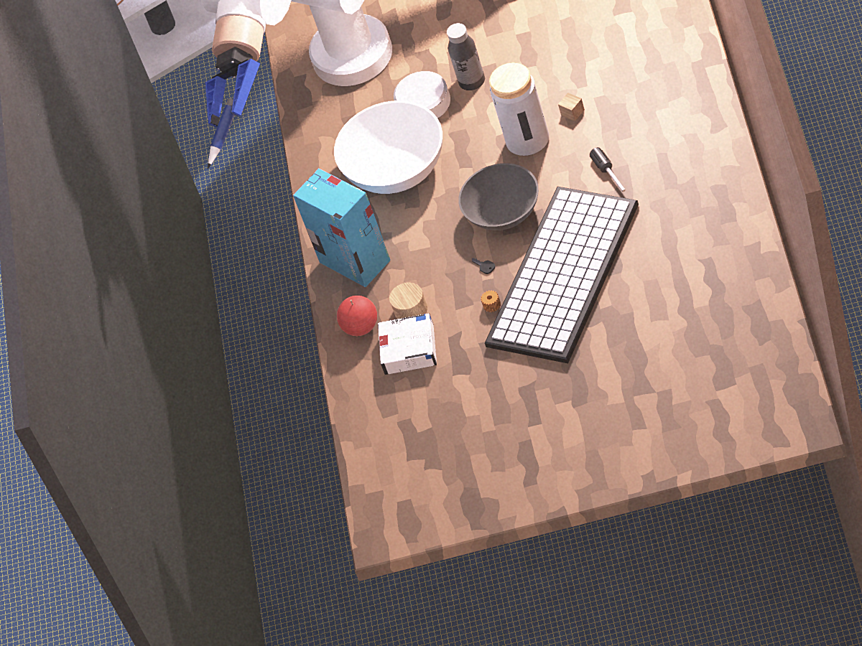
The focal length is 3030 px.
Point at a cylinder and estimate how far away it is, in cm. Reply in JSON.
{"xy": [408, 301], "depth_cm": 445.6}
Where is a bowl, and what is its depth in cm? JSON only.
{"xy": [389, 146], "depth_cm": 468.7}
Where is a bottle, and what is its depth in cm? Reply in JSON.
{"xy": [465, 58], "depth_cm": 467.3}
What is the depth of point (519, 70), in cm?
453.1
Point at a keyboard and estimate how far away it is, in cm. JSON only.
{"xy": [562, 274], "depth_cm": 444.8}
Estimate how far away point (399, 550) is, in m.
4.230
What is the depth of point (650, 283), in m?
4.421
